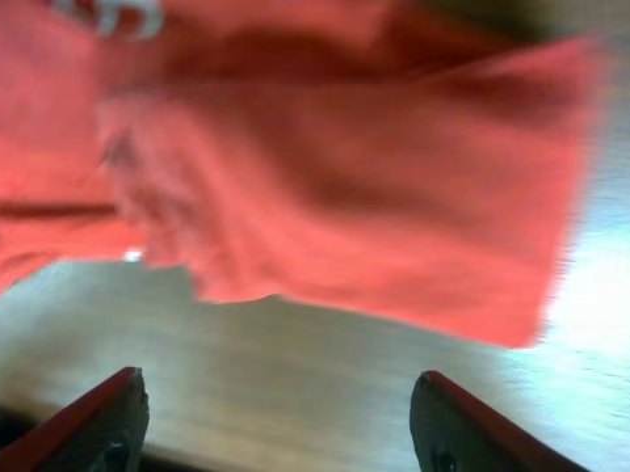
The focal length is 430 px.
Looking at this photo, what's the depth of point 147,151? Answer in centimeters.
18.1 centimeters
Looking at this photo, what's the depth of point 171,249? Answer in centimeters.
21.2 centimeters
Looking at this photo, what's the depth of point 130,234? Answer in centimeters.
21.1 centimeters
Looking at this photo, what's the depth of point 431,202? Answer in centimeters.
18.5 centimeters
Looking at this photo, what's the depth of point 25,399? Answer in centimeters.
33.2 centimeters
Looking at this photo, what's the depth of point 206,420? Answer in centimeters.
30.3 centimeters
